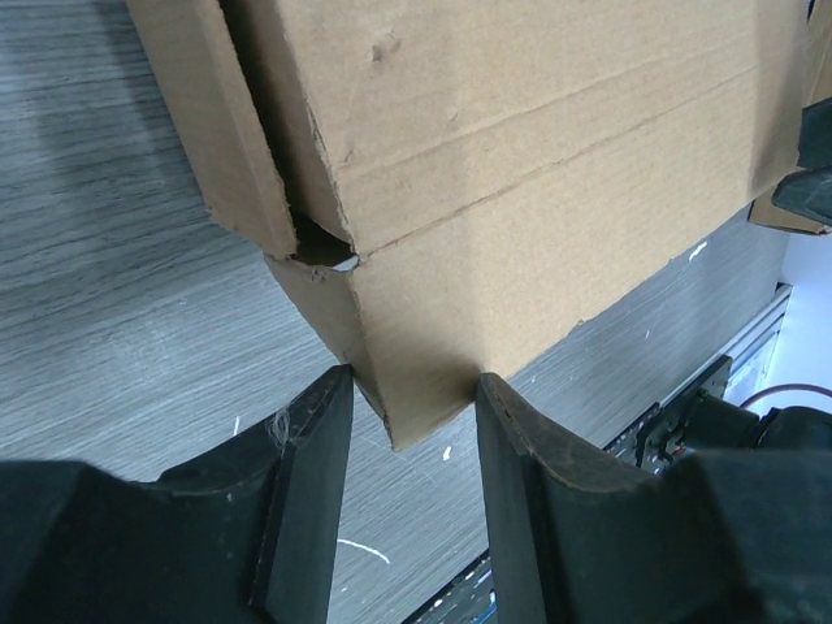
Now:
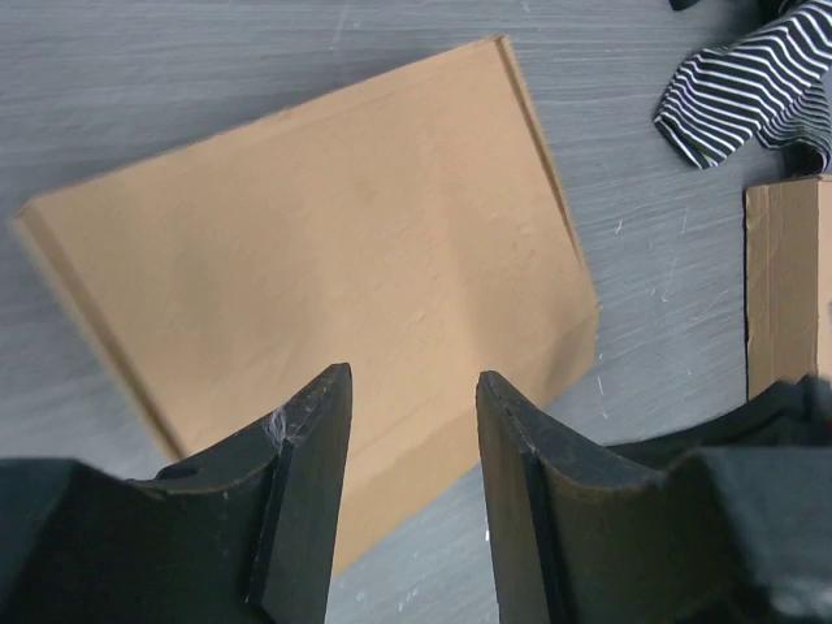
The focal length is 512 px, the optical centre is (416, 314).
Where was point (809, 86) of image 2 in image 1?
out of view
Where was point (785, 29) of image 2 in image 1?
out of view
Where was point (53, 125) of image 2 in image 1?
out of view
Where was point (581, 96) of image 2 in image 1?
out of view
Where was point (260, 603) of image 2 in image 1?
on the gripper
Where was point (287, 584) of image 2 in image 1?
on the gripper
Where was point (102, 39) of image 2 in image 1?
out of view
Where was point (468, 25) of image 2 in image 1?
out of view
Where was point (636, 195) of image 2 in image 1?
out of view
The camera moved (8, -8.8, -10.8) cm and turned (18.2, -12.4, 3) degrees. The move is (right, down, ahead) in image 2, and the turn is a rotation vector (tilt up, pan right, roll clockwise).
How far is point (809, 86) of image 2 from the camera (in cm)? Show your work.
Same point in image 1: out of view, so can't triangulate
Depth ≈ 49.0 cm
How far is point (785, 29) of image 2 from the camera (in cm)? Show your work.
Same point in image 1: out of view, so can't triangulate
Depth ≈ 44.9 cm
